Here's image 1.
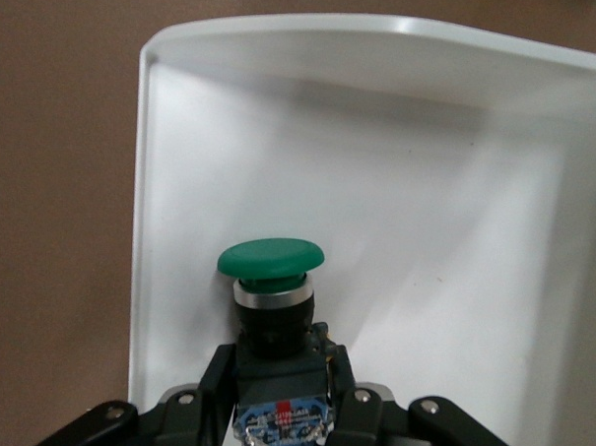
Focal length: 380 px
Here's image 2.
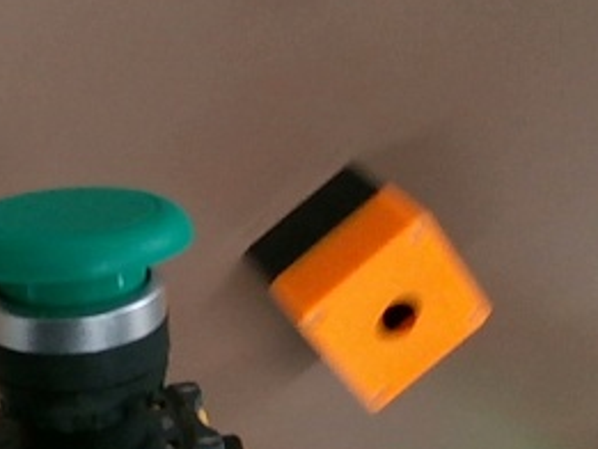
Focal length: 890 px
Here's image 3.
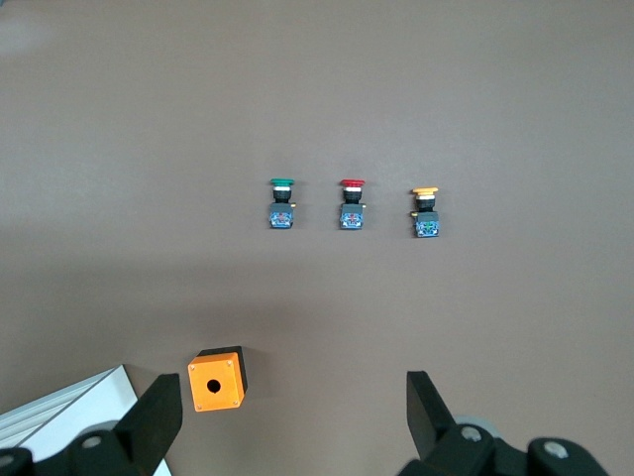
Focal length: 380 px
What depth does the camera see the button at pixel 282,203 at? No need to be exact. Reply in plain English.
The button at pixel 282,203 is at a depth of 61 cm.
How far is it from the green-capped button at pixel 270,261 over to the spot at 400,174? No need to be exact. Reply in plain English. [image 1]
A straight line from the green-capped button at pixel 270,261 to the spot at 400,174 would be 7 cm long.
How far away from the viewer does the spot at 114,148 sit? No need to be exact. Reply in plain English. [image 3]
The spot at 114,148 is at a depth of 63 cm.
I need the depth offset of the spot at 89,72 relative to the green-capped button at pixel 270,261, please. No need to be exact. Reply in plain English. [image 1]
The extra depth of the spot at 89,72 over the green-capped button at pixel 270,261 is 7 cm.
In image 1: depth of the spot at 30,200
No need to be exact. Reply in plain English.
Relative to the camera, the spot at 30,200 sits at a depth of 21 cm.
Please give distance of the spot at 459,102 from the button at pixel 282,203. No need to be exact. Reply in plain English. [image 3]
The direct distance between the spot at 459,102 and the button at pixel 282,203 works out to 32 cm.
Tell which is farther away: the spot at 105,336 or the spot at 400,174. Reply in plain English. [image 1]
Of the spot at 105,336 and the spot at 400,174, the one sitting further away is the spot at 105,336.
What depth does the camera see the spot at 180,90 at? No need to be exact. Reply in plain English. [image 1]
The camera is separated from the spot at 180,90 by 14 cm.
